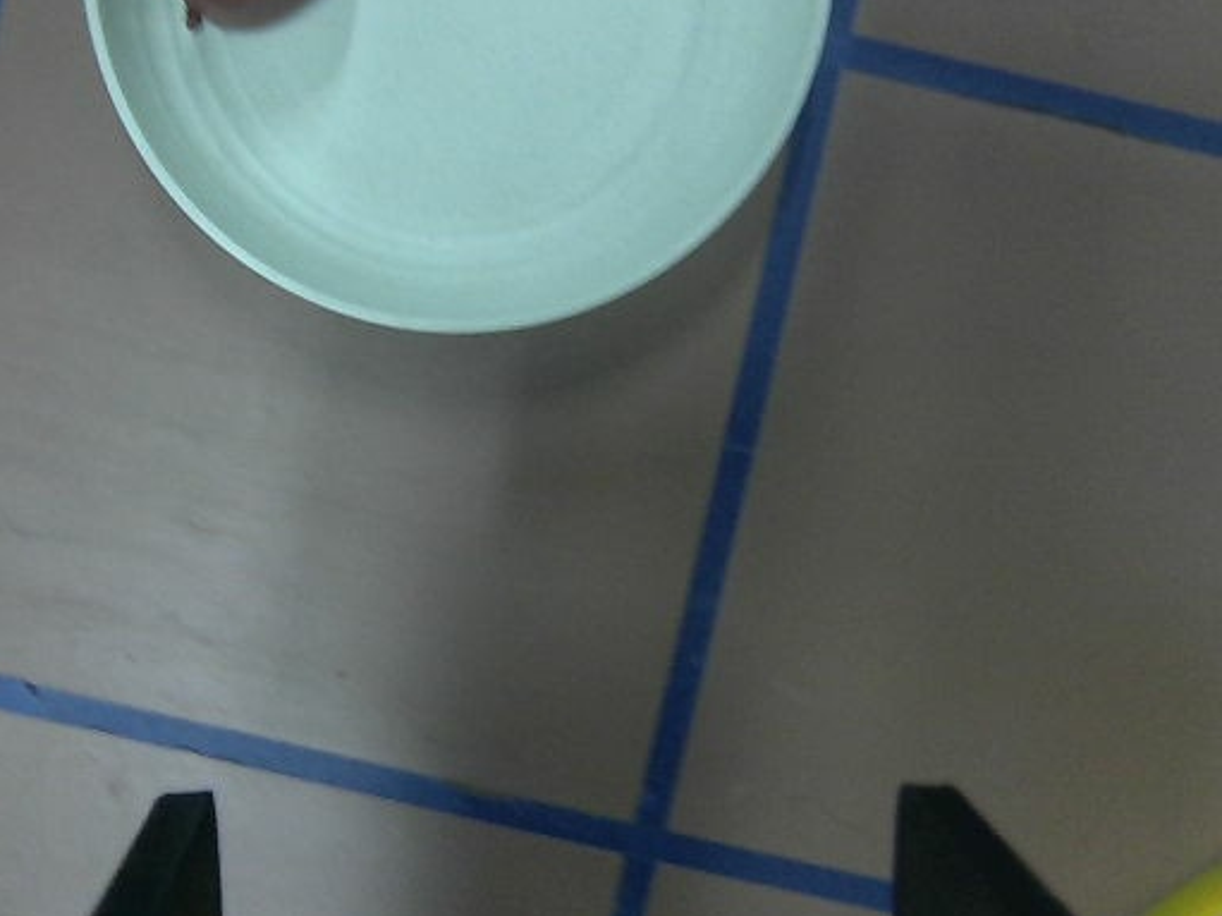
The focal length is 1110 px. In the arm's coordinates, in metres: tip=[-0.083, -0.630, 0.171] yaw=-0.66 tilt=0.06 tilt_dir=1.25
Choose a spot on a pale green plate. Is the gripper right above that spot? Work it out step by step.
Pale green plate: at (548, 65)
Spot straight below the gripper: (516, 580)
Error right in the picture ≈ 0.010 m
Error up in the picture ≈ 0.149 m
Picture right, in the arm's axes = (cos(yaw), sin(yaw)) = (cos(-0.66), sin(-0.66)) = (0.790, -0.613)
Picture up, in the arm's axes = (-sin(yaw), cos(yaw)) = (0.613, 0.790)
Move = error right × picture right + error up × picture up = 0.010 × (0.790, -0.613) + 0.149 × (0.613, 0.790) = (0.099, 0.112) m
Target = tip + move = (-0.083, -0.630) + (0.099, 0.112) = (0.016, -0.518) m
Length of the move = √(0.099² + 0.112²) = 0.149 m
Lined up (within 0.02 m)? 0.149 ≥ 0.02, so no
